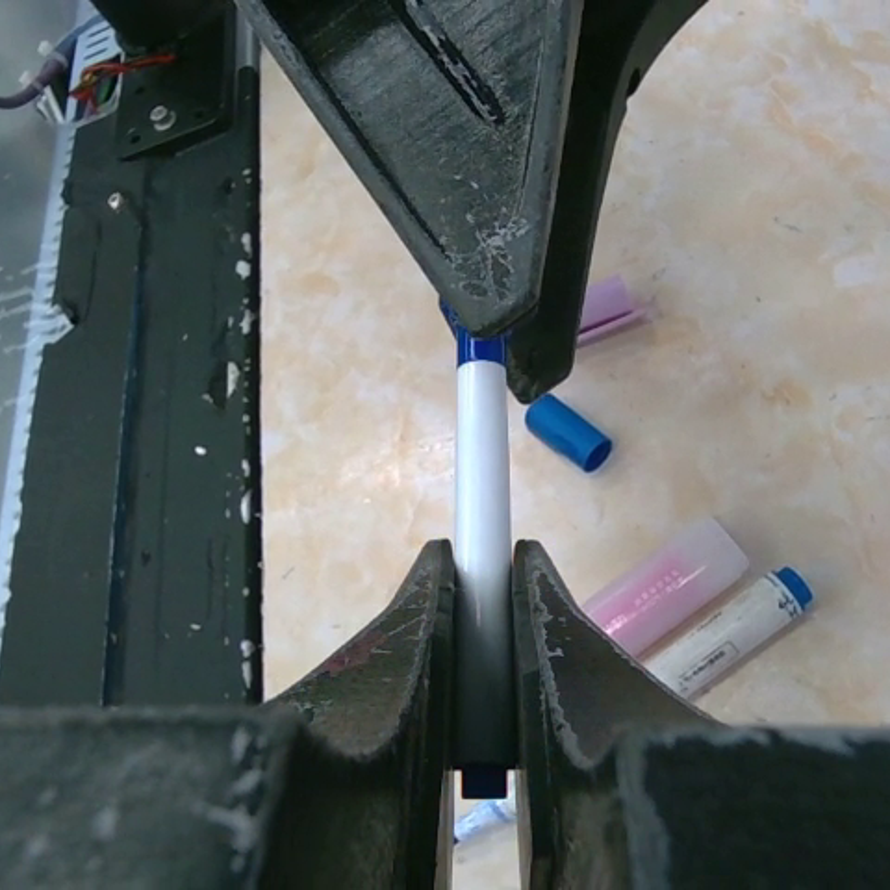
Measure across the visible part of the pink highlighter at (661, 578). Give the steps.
Physical span ~ 2.2 cm
Opposite edges: (647, 559), (689, 615)
Apparent span = sqrt((689 - 647)**2 + (615 - 559)**2) = 70 px
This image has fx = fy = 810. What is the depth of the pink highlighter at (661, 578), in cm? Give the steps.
Depth = focal length * physical span / apparent span = 810 * 2.2 / 70 = 25.5 cm
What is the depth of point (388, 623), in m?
0.104
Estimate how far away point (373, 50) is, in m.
0.136
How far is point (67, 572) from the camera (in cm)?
33.7
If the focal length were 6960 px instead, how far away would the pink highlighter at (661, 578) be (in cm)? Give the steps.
Depth = focal length * physical span / apparent span = 6960 * 2.2 / 70 = 218.7 cm
